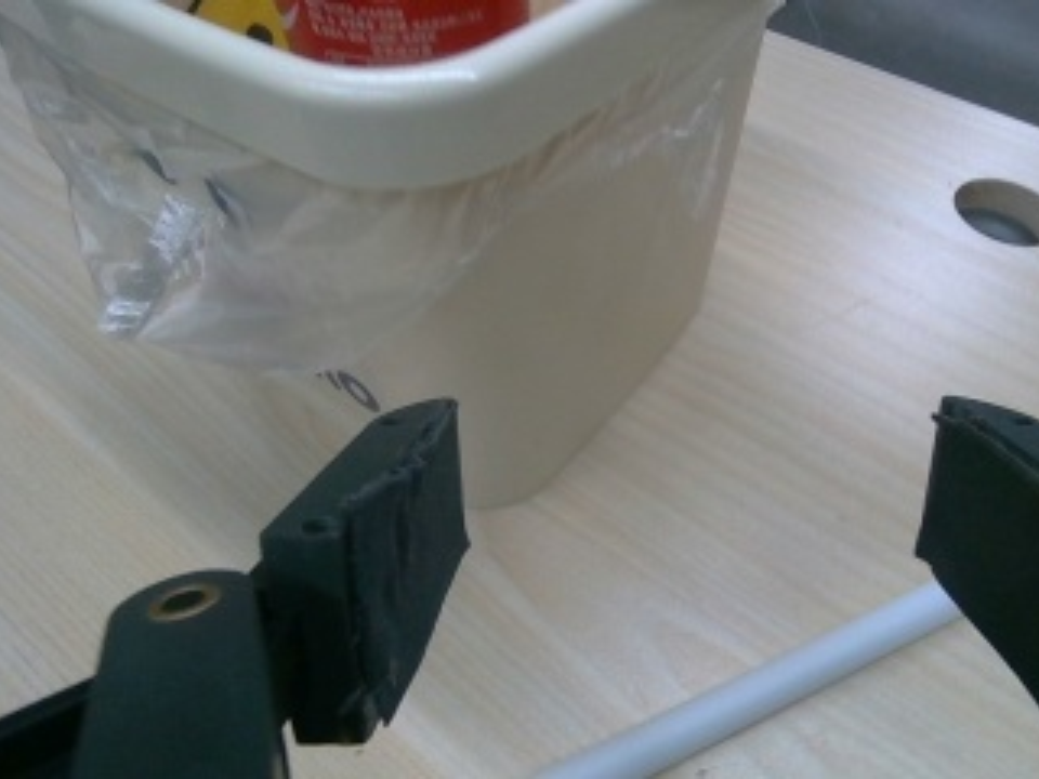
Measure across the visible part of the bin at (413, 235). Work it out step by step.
Physical span ≈ 18.0 cm
Edge pixels: (82, 253), (709, 253)
Span in pixels = 709 − 82 = 627 px
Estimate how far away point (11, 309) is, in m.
0.27
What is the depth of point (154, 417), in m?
0.24
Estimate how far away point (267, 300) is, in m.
0.15
